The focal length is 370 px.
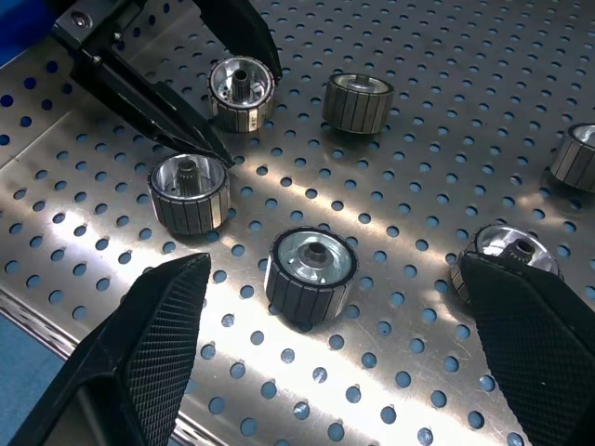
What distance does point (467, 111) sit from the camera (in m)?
0.265

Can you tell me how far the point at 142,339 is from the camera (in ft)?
0.213

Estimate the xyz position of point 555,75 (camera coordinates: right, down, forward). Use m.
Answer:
(0.207, -0.116, 0.286)

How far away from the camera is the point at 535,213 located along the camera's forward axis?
22.5 centimetres

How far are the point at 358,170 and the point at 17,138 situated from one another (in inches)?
8.96

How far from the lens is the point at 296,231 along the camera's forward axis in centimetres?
18.0

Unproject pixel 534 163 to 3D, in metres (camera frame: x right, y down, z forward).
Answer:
(0.161, -0.040, 0.242)

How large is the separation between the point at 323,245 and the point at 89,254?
132 millimetres

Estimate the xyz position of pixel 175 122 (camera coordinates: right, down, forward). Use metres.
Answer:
(-0.063, -0.054, 0.198)

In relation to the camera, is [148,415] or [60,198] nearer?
[148,415]

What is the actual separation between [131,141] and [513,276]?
0.774 ft

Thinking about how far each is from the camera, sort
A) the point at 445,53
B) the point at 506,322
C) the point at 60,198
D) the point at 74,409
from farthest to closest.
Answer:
the point at 445,53 > the point at 60,198 > the point at 506,322 > the point at 74,409

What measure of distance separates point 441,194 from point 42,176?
25.4cm

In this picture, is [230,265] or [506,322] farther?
[230,265]

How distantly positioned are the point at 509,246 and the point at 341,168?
108 mm

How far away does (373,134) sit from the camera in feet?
0.836

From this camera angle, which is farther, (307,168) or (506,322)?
(307,168)

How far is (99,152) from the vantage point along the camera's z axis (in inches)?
9.49

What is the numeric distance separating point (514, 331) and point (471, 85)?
0.840ft

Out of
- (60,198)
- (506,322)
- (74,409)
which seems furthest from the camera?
(60,198)

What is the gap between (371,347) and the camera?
182 millimetres

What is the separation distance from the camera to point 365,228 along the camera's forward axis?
21.6 centimetres

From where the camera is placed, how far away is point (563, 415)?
64 mm
